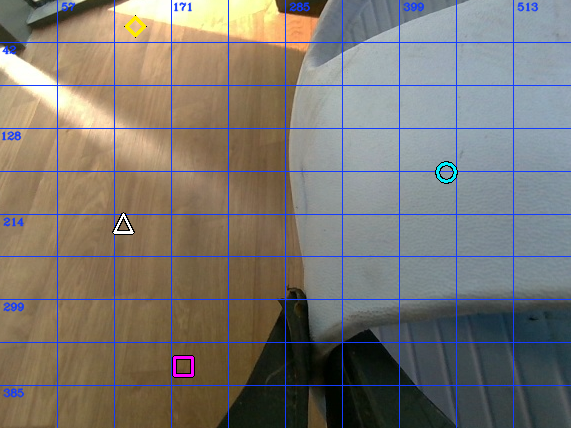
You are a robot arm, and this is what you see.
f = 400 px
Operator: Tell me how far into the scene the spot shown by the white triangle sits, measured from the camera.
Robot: 29.8 inches
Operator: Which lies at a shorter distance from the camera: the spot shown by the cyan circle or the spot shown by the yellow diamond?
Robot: the spot shown by the cyan circle
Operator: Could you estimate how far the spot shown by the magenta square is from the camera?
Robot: 22.8 inches
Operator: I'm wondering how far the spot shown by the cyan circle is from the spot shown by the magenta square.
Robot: 23.1 inches
